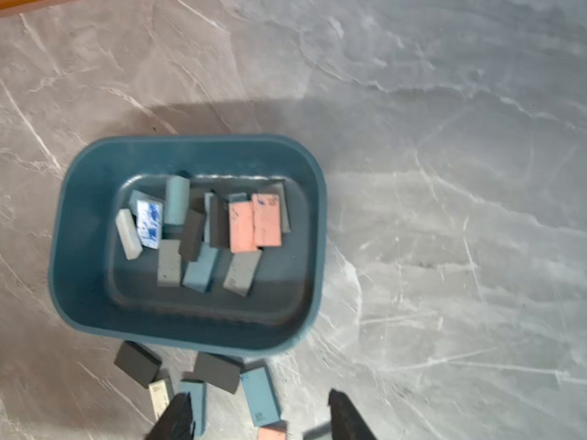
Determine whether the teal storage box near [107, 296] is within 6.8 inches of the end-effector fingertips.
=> no
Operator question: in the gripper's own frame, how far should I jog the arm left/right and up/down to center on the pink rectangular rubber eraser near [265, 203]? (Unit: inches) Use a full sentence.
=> It's 0.1 inches right and 0.9 inches down in the gripper's frame.
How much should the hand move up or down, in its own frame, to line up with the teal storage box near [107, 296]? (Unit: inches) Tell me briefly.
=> Shift 4.7 inches down.
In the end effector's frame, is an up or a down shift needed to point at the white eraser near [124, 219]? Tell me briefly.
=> You'd move down.
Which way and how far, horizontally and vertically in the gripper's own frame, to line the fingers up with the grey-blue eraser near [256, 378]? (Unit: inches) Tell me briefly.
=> Go 0.2 inches left and 6.1 inches down.
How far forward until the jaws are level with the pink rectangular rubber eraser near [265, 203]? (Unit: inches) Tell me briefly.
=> 8.2 inches forward.
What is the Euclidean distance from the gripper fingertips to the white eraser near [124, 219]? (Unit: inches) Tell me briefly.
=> approx 10.9 inches
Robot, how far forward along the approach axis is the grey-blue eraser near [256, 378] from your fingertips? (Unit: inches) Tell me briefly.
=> Roughly 5.5 inches ahead of the tips.
